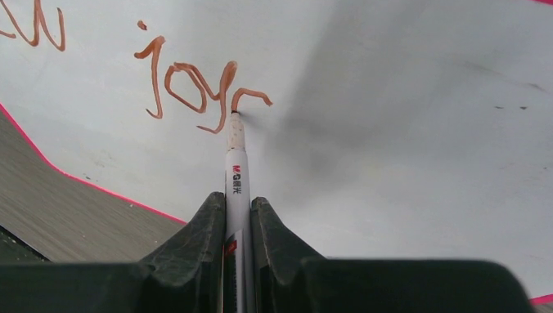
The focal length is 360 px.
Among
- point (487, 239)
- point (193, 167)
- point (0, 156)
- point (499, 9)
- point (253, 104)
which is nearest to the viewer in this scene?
point (499, 9)

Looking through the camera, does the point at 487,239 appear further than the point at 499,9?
Yes

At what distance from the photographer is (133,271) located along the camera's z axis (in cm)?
3.5

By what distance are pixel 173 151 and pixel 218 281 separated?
154 millimetres

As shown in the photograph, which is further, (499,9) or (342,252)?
(342,252)

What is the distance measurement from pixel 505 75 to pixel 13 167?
480mm

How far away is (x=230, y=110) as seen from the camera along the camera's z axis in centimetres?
18.2

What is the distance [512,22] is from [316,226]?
0.586 ft

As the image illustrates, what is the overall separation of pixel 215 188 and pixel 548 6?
0.21 m

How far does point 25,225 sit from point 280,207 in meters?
0.35

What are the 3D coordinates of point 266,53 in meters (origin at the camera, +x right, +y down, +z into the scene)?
(-0.004, -0.042, 0.144)

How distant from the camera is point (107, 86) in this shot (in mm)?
199

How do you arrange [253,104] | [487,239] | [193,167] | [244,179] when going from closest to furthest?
[244,179], [253,104], [487,239], [193,167]

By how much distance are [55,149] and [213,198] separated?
9.71 inches

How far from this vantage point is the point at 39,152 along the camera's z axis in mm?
326

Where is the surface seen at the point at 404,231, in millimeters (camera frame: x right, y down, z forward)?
(77, 46, 222)

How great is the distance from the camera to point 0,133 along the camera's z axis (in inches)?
15.40

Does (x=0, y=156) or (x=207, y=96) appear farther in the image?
(x=0, y=156)

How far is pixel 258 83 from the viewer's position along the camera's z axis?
160 millimetres

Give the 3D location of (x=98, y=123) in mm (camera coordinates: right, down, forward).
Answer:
(-126, -23, 239)

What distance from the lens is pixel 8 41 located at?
0.632 feet

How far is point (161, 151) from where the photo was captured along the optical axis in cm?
24.2

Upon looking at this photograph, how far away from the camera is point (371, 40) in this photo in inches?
4.89
